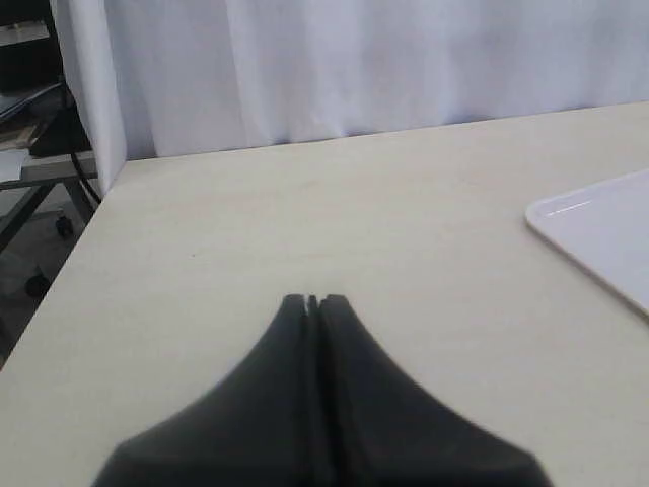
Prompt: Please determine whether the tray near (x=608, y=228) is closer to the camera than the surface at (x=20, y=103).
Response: Yes.

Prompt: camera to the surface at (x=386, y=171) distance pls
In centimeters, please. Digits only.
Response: 58.5

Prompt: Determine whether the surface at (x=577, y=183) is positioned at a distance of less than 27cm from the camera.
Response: No.

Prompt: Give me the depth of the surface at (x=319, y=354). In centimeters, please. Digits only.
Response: 10.3

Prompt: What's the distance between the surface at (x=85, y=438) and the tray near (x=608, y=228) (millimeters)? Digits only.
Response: 437

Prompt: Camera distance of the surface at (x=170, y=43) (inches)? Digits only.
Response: 24.2

